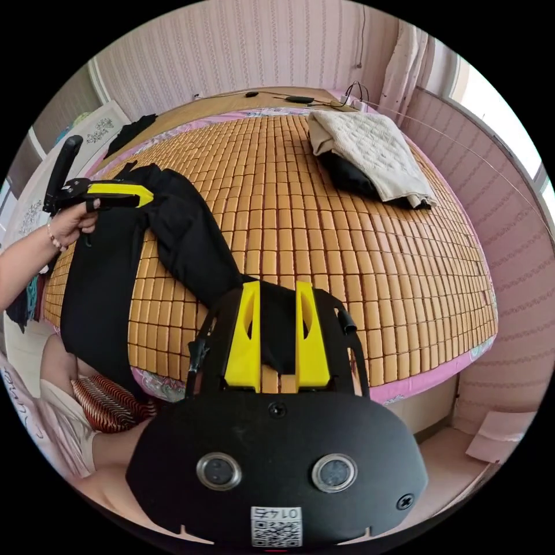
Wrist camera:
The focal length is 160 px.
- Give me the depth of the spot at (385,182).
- 29.1 centimetres
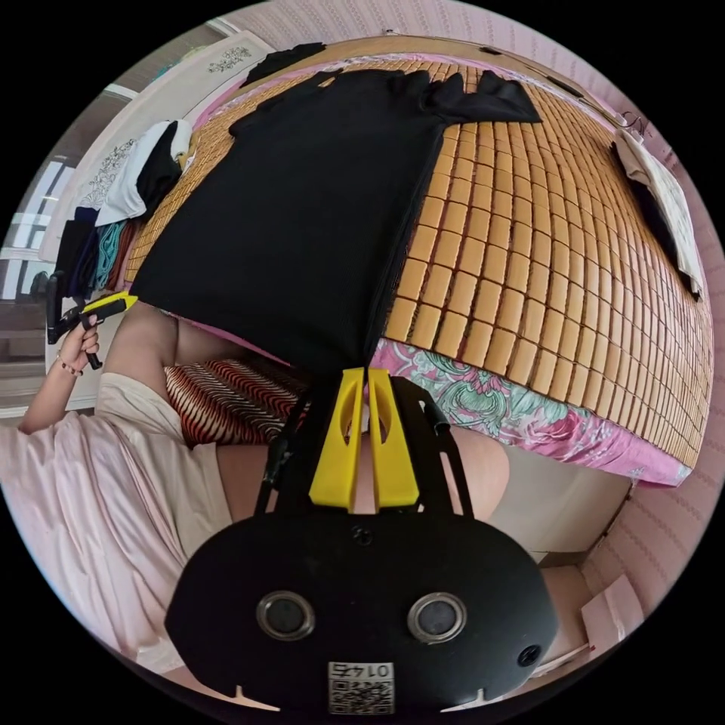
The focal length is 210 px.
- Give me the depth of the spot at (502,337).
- 18.7 centimetres
